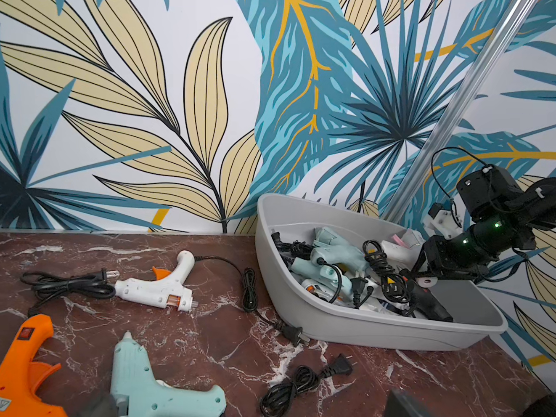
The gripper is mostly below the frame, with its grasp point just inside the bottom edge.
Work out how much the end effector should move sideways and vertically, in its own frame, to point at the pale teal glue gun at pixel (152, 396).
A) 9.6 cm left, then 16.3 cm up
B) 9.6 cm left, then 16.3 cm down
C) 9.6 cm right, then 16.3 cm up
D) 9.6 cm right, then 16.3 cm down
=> B
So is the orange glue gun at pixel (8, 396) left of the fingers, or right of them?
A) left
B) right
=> A
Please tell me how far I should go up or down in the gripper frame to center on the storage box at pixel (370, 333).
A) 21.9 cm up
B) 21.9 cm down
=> B
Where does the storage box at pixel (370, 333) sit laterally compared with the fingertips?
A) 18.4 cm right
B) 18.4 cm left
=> A
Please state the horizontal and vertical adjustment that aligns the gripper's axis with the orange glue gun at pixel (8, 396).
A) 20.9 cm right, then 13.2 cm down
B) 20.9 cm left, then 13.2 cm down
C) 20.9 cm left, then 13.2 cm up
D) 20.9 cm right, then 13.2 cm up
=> B
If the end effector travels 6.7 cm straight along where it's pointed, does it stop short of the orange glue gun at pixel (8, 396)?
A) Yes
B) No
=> A
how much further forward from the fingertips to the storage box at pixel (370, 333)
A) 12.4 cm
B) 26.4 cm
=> B
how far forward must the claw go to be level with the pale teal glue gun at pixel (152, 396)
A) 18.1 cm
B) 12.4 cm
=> B
